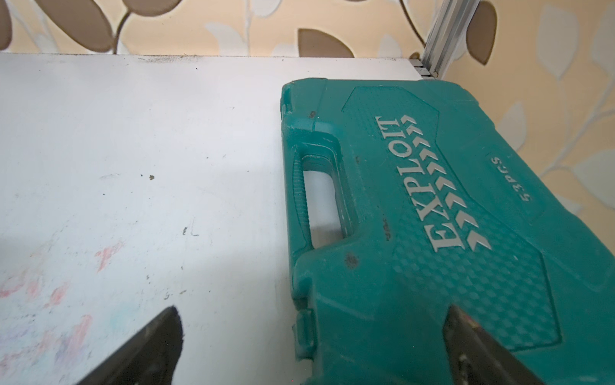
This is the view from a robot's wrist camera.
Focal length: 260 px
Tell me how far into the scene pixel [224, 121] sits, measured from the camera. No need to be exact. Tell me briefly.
Pixel [224, 121] sits 30 centimetres from the camera.
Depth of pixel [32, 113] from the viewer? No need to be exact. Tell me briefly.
The range from the camera to pixel [32, 113] is 28 centimetres.
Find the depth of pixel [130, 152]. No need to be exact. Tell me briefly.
The camera sees pixel [130, 152] at a depth of 26 centimetres.
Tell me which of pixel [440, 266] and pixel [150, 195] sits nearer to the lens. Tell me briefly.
Between pixel [440, 266] and pixel [150, 195], the one that comes first in depth is pixel [440, 266].
